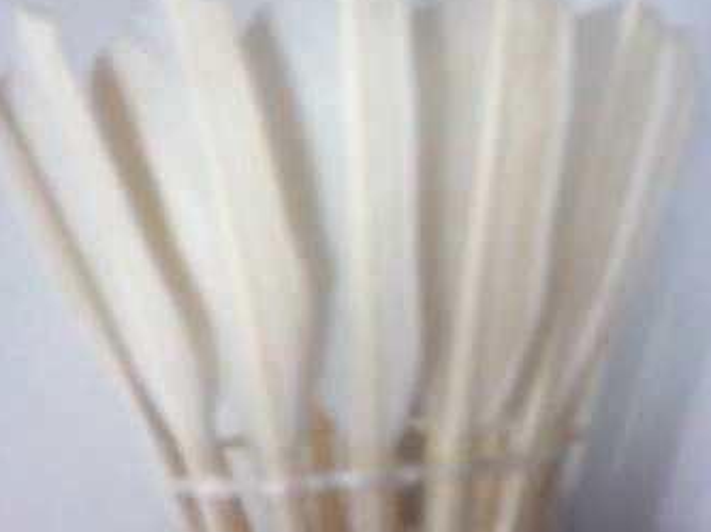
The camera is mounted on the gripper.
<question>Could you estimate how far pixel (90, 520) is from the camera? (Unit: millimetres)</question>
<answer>About 115mm</answer>
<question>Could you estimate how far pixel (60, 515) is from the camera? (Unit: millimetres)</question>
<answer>About 116mm</answer>
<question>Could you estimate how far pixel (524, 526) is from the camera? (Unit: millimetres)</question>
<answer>About 84mm</answer>
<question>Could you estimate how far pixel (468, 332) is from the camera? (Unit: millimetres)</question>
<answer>About 80mm</answer>
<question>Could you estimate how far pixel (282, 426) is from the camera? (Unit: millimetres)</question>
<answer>About 80mm</answer>
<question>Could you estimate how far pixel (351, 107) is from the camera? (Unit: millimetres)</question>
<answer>About 79mm</answer>
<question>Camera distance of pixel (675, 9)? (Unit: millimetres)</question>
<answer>About 127mm</answer>
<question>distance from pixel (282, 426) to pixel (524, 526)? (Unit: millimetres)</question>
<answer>About 23mm</answer>
